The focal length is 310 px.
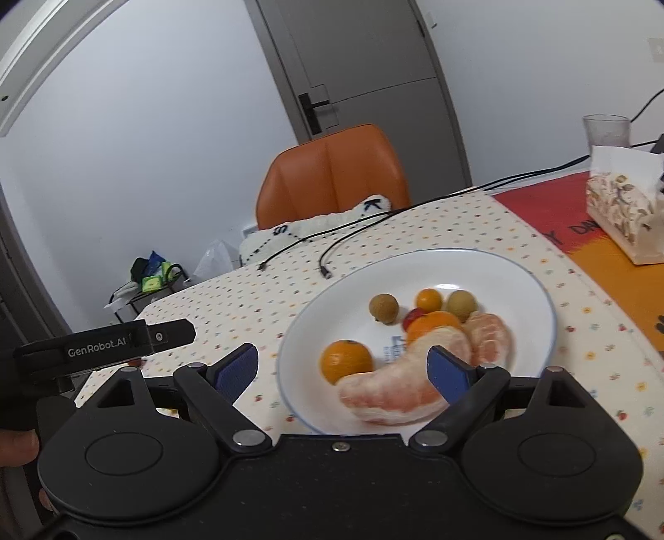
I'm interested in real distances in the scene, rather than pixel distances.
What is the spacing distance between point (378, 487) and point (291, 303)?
13.47 inches

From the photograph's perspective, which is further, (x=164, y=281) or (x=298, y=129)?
(x=164, y=281)

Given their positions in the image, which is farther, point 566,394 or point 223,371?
point 223,371

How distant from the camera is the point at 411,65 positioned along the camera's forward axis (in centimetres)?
136.5

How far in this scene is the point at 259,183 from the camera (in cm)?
166.9

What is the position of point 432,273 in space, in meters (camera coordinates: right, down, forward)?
(0.093, 0.003, 0.280)

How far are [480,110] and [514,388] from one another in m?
1.483

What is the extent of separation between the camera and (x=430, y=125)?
1.513 m

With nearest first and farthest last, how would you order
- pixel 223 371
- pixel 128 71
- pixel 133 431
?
pixel 133 431 → pixel 223 371 → pixel 128 71

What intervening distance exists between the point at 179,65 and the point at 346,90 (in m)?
0.980

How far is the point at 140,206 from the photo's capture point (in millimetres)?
1694

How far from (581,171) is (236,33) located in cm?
171.1

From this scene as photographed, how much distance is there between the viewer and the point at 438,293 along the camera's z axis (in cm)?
25.1

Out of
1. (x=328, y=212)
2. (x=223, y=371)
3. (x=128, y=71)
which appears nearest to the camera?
(x=223, y=371)

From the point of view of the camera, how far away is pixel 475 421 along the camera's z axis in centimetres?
6.1

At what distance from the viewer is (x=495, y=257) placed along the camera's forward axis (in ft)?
0.784

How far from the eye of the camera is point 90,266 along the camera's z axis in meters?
1.866

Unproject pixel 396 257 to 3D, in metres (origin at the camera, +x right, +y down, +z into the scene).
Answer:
(0.063, -0.013, 0.300)

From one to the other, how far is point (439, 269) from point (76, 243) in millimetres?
2561

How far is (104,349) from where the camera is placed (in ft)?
0.441

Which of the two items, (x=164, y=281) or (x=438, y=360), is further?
(x=164, y=281)

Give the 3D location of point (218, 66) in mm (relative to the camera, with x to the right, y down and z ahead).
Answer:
(-629, -1115, 1359)

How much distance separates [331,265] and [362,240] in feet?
0.235
